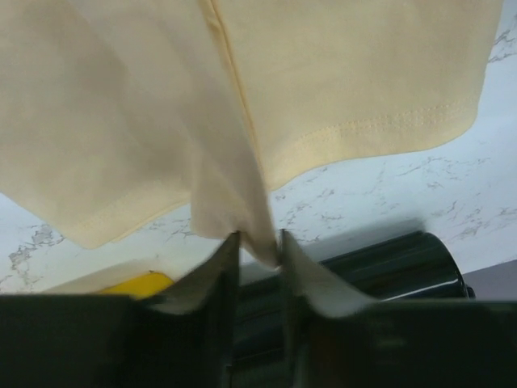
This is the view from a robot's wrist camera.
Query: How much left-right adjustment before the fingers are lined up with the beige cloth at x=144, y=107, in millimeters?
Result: left 50 millimeters
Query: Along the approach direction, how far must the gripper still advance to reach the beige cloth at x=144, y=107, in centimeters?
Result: approx. 3.7 centimeters
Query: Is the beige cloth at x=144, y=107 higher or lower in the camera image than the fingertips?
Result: higher
